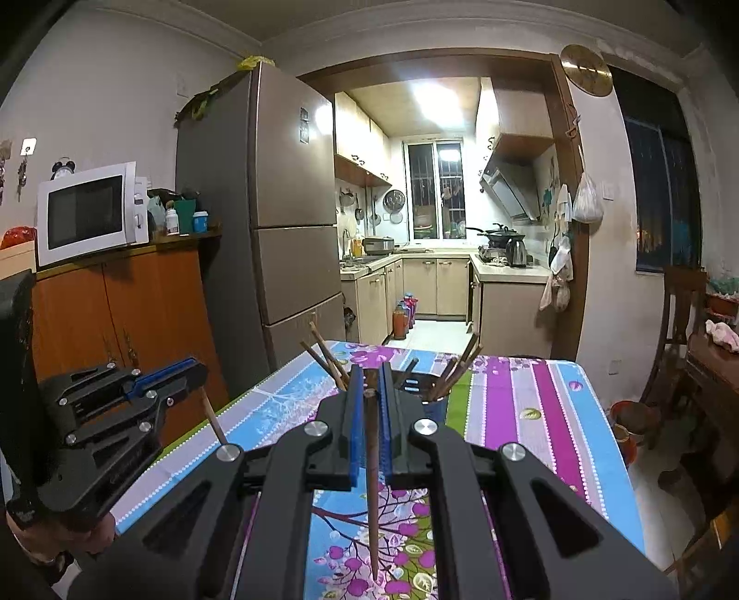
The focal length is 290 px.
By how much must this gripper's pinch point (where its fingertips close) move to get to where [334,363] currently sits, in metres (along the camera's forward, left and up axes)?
(0.241, 0.051, -0.041)

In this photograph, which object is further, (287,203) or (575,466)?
(287,203)

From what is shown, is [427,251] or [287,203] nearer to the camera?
[287,203]

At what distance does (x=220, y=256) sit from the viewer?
100.5 cm

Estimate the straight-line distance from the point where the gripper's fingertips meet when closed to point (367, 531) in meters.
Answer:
0.282

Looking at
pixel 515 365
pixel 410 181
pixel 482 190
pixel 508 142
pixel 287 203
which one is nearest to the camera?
pixel 515 365

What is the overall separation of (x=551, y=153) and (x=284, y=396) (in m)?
2.016

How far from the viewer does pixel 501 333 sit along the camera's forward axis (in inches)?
65.60

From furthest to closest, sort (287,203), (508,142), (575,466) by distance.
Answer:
(508,142), (287,203), (575,466)

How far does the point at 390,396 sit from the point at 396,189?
3.646m

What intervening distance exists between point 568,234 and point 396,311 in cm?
187.4

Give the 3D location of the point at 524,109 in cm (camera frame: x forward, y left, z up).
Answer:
(124.1, -94.6, 121.2)

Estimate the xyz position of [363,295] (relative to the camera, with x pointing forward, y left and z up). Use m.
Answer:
(2.021, 0.055, 0.074)

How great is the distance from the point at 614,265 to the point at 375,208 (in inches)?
115.87

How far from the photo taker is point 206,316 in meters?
0.977

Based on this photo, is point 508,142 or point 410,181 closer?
point 508,142

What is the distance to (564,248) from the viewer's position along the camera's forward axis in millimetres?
1256

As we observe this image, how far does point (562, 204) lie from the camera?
1222 mm

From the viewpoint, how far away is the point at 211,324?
1111mm

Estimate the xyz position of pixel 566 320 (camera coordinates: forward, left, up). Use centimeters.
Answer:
(137.3, -114.0, -8.5)

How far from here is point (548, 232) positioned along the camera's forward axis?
176.4 centimetres

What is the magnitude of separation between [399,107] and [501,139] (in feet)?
4.492

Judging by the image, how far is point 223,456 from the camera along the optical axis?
63mm

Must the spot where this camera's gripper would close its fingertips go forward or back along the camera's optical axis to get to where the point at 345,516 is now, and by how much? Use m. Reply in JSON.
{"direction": "forward", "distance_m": 0.164}

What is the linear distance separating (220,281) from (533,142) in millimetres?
1956

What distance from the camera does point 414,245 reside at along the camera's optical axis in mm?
3536

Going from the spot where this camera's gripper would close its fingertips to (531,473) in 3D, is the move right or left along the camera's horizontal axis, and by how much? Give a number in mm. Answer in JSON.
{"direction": "right", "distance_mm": 40}
